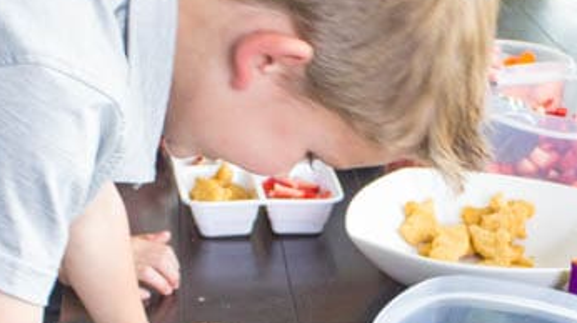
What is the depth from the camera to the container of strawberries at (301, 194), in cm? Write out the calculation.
Edge pixels: (260, 196), (343, 196)
True span parallel to the image plane ~ 10.0 cm
Span in the image = 343 - 260 = 83 px
Focal length ~ 1370 px
Distance from the camera = focal length * true span / span in the image = 1370 * 10.0 / 83 = 165.1 cm
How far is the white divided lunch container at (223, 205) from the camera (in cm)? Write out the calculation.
Edge pixels: (179, 199), (262, 199)
True span parallel to the image plane ~ 9.8 cm
Span in the image = 262 - 179 = 83 px
Distance from the camera = focal length * true span / span in the image = 1370 * 9.8 / 83 = 161.8 cm
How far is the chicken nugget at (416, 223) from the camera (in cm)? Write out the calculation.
Edge pixels: (418, 201), (418, 251)
True span parallel to the image plane ~ 5.5 cm
Span in the image = 251 - 201 = 50 px
Distance from the camera = focal length * true span / span in the image = 1370 * 5.5 / 50 = 150.7 cm
